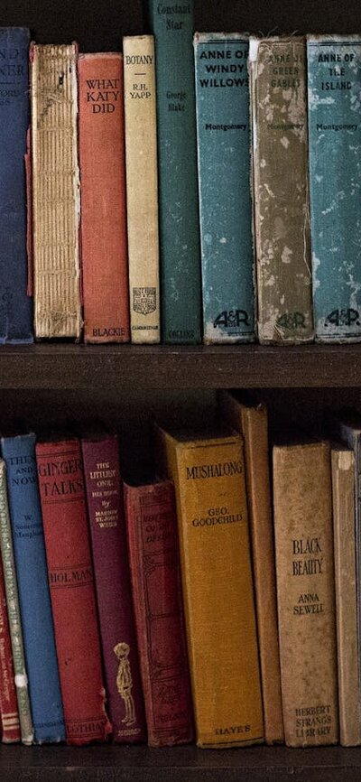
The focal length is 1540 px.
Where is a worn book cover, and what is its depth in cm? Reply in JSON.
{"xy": [261, 547], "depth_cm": 96.3}
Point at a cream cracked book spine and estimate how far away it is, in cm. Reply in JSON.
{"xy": [54, 190], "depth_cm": 94.3}
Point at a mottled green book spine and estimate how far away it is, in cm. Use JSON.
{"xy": [282, 190], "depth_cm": 92.8}
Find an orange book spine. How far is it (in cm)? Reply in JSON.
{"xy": [102, 200], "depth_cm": 94.3}
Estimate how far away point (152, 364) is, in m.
0.920
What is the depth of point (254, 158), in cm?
93.0
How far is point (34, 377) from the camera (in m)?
0.924
